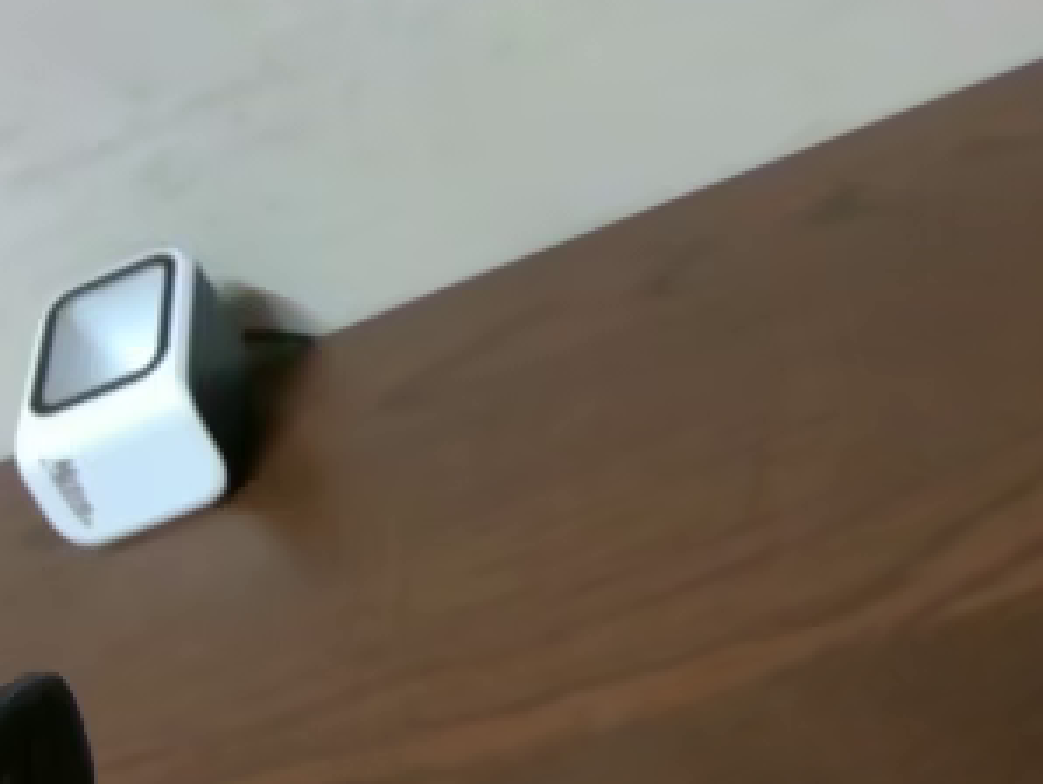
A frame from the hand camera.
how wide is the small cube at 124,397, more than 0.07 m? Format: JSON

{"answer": true}

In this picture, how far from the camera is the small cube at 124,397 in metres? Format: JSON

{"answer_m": 0.497}

